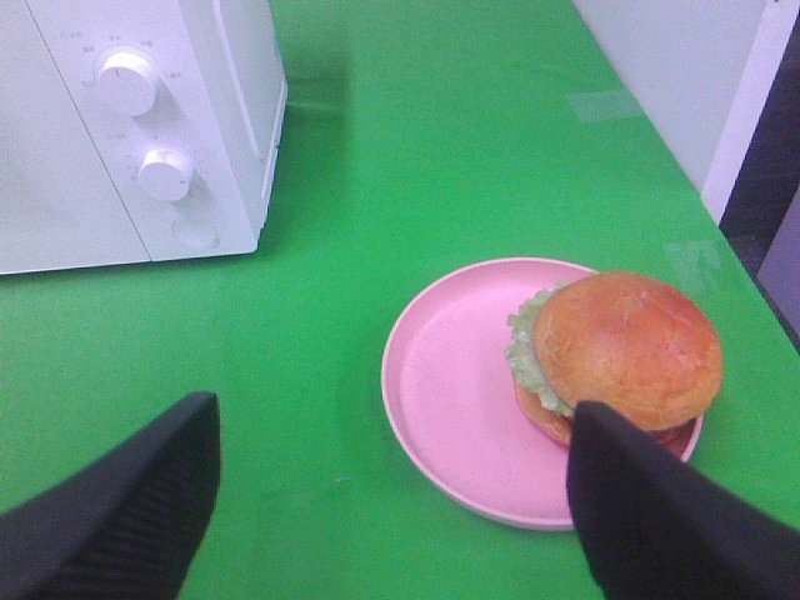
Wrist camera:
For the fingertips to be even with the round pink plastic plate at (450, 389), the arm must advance 279 mm.
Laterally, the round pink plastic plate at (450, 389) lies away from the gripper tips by 41 mm to the right.
